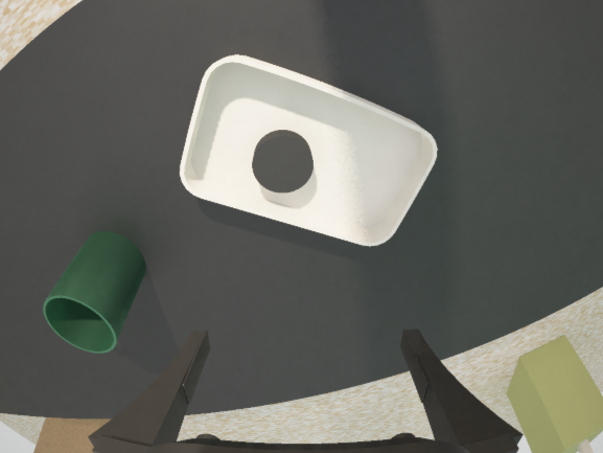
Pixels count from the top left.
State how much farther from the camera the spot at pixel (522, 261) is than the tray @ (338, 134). 10.8 cm
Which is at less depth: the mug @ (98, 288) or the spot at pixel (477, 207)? the mug @ (98, 288)
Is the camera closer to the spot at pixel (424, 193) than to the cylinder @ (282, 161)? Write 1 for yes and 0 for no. 0
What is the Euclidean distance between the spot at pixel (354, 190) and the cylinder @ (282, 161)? 8.5 cm
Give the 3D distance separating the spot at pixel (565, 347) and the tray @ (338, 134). 238.5 cm
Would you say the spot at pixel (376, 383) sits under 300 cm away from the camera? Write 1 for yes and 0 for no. 1
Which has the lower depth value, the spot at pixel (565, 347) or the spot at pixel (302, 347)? the spot at pixel (302, 347)
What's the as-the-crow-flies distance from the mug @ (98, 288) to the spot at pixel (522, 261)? 53.0 cm
